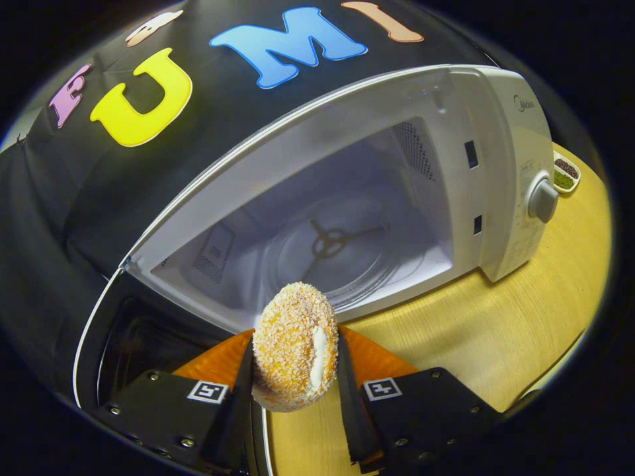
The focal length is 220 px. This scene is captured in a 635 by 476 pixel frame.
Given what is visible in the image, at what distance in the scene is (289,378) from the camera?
89mm

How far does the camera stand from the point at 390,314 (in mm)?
233

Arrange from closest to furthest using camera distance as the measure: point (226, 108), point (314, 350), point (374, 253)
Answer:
point (314, 350) < point (374, 253) < point (226, 108)

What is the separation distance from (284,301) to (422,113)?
0.523 feet

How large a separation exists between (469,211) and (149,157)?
2.101 feet

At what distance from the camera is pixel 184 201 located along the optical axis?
4.60 inches

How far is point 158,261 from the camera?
14.8 centimetres

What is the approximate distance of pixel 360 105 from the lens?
9.2 cm

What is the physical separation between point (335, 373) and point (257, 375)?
0.145 ft

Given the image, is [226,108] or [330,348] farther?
[226,108]

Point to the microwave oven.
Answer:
(484, 165)

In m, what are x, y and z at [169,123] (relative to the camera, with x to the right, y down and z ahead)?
(-0.334, -0.315, 0.334)

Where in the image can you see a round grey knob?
[543, 200]

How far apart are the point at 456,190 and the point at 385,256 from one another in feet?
0.448

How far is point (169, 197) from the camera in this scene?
0.461 metres

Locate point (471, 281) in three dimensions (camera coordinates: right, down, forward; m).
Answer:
(0.192, 0.058, 0.203)

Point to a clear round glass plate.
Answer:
(345,254)

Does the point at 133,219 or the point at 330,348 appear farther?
the point at 133,219

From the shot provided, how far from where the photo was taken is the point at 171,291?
0.563 feet

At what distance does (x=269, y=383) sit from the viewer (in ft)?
0.290
